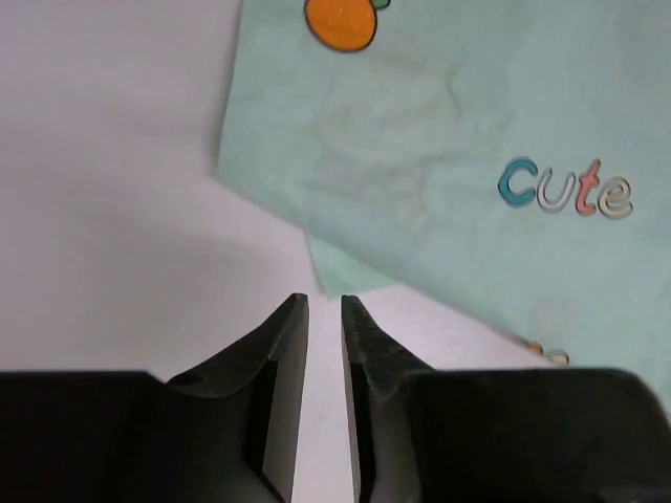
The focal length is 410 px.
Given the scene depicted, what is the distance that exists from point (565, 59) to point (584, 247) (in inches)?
4.23

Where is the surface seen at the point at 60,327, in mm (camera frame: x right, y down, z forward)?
(-155, 39, 227)

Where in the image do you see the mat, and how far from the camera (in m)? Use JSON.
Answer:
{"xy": [440, 136], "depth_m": 0.216}

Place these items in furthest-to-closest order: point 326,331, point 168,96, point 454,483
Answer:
point 326,331, point 168,96, point 454,483

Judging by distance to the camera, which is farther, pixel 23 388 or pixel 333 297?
pixel 333 297

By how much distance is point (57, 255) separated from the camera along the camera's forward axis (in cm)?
21.4

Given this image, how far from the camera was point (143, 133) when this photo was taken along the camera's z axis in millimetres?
199

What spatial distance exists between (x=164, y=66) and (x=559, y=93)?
20.1 cm

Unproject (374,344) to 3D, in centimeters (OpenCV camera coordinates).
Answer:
(0.8, 2.0, 9.5)

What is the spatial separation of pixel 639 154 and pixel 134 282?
0.292 metres

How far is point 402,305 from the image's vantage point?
24.5 centimetres

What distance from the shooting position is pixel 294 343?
10.7 cm

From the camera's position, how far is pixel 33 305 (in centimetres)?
22.0

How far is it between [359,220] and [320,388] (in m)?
0.110

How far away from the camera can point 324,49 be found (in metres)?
0.196

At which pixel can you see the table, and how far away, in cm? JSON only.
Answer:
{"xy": [105, 210], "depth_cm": 20.9}

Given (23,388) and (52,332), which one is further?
(52,332)

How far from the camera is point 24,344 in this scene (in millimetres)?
227

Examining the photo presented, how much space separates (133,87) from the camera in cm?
19.3

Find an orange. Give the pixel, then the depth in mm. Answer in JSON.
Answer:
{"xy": [341, 21], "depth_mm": 193}
